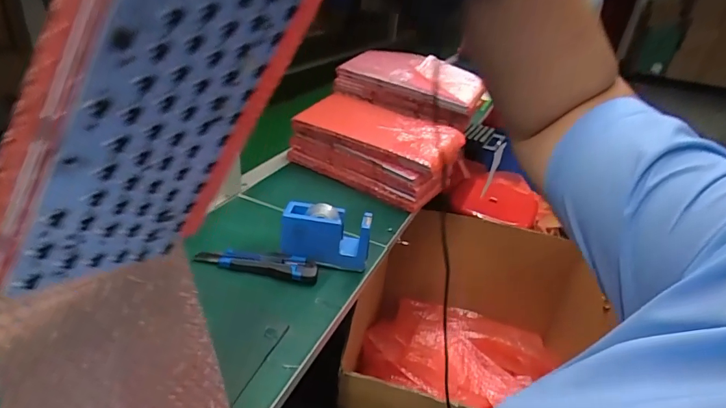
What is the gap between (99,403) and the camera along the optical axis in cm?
30.0

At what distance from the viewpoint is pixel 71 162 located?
0.219 metres

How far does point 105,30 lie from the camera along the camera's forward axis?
192 mm

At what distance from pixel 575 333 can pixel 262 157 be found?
84.7 cm

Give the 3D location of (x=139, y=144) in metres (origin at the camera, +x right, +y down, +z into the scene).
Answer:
(-0.128, -0.034, 0.245)

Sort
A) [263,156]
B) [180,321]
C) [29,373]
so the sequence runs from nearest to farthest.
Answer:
[29,373], [180,321], [263,156]

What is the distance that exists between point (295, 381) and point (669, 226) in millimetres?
380

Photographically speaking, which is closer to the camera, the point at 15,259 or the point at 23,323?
the point at 15,259

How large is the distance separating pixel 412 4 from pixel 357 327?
3.032 feet

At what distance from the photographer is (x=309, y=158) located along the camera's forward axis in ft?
2.995

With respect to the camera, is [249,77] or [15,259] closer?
[15,259]

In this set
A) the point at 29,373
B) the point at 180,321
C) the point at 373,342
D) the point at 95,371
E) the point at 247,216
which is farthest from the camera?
the point at 373,342

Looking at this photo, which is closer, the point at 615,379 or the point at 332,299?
the point at 615,379

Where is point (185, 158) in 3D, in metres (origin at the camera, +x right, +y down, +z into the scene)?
(-0.119, -0.031, 0.286)

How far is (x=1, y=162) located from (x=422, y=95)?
0.824 meters

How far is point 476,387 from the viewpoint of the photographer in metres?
1.080

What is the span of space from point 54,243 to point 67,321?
0.259 feet

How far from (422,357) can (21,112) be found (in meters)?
1.033

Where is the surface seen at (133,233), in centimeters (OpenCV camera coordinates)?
(-15.8, 2.0, 29.5)

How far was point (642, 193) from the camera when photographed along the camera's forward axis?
0.928 ft

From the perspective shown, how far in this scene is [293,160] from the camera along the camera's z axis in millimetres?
937

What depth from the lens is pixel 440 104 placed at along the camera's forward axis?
0.916 meters

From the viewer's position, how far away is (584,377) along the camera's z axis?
0.801 ft
